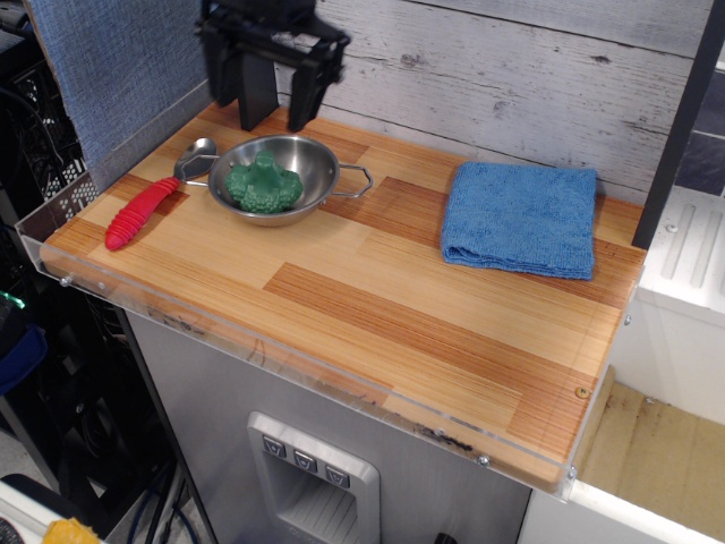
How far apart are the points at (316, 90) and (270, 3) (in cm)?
5.6
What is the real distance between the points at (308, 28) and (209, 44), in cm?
6.7
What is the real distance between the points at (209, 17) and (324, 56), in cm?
8.2
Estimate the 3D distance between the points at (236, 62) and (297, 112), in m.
0.06
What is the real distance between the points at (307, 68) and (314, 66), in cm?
0.5
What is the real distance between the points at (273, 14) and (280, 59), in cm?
3.0
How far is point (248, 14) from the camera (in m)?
0.41
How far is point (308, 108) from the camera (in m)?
0.43
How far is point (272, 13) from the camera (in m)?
0.41
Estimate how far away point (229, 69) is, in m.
0.45
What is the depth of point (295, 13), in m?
0.41
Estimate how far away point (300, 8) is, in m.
0.42
